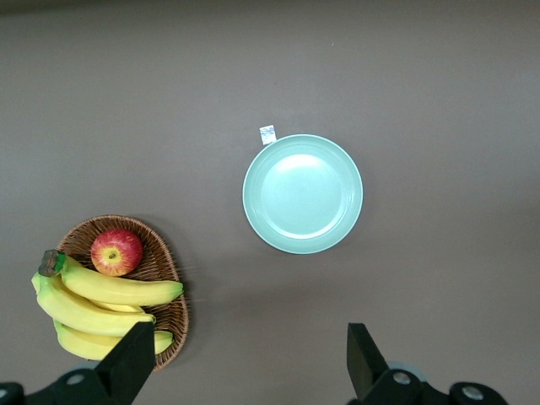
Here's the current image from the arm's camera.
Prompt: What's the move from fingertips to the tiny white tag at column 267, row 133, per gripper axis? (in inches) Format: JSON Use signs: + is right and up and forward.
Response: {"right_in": 0.0, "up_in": 5.9, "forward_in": 15.9}

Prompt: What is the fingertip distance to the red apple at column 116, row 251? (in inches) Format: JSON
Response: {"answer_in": 15.8}

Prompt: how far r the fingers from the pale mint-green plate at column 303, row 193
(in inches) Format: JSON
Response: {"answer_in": 15.9}

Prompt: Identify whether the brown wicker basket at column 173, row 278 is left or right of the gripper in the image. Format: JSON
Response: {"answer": "left"}

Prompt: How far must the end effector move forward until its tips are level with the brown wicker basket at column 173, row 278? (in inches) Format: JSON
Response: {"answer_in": 14.4}

